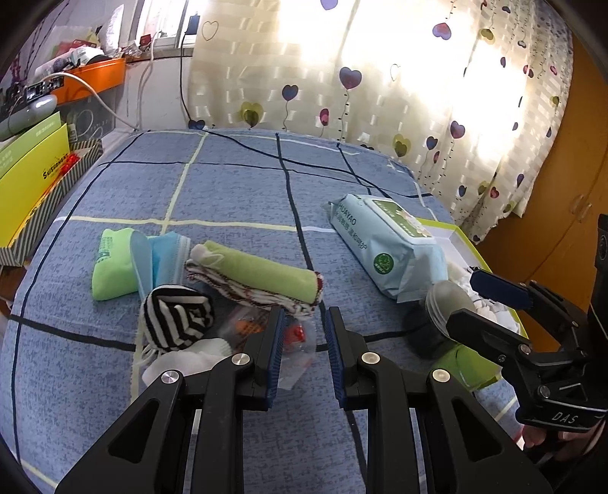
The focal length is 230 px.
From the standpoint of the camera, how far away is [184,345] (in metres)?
0.141

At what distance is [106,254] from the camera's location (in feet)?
0.584

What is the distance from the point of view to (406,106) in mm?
543

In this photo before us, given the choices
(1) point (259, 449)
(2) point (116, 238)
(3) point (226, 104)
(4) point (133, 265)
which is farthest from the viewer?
(3) point (226, 104)

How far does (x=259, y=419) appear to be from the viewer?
0.140m

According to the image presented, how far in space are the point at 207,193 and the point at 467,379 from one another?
0.381m

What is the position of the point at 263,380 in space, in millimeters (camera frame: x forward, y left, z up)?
(72, 13, -43)

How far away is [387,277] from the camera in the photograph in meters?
0.248

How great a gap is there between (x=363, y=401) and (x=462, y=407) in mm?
34

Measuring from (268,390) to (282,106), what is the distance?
601 mm

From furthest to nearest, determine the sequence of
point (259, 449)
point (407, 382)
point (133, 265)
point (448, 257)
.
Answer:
point (448, 257) > point (133, 265) > point (259, 449) > point (407, 382)

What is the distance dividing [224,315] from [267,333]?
0.104 meters

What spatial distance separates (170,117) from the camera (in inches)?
18.85

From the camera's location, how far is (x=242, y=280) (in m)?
0.177

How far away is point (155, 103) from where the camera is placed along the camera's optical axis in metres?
0.441

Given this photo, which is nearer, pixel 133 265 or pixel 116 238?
pixel 133 265

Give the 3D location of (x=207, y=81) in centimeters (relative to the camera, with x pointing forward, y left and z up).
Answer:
(39.8, 21.8, 40.0)

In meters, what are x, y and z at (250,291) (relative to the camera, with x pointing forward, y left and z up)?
(0.181, 0.041, -0.029)

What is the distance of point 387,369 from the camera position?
71 mm

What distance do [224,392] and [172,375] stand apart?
0.074 feet

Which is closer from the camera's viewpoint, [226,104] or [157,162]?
[157,162]

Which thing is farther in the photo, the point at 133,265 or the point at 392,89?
the point at 392,89

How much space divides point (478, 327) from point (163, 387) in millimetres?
144
